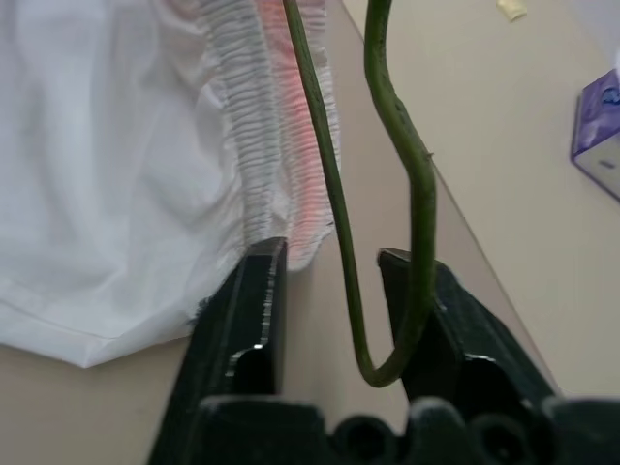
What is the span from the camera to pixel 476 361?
2.40 inches

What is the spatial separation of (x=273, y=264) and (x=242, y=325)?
0.02m

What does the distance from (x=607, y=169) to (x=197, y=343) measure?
433 mm

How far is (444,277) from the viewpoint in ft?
0.24

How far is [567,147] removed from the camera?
411mm

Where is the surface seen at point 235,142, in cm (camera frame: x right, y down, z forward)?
(-2.3, -3.0, 12.7)

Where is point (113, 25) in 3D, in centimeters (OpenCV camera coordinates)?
(-9.6, -10.3, 18.9)

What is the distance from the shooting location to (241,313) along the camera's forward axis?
6.6 cm

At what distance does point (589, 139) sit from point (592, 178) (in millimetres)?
58

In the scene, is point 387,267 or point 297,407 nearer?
point 297,407

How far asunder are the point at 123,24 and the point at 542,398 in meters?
0.22

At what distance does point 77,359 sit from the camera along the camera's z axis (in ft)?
0.45

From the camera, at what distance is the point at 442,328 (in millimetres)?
64

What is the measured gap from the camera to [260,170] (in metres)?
0.13

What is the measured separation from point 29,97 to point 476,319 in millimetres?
198

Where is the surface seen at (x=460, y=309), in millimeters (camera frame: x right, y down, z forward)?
(27, 14, 67)

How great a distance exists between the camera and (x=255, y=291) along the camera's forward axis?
2.78 inches

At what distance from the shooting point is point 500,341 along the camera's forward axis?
6.4cm
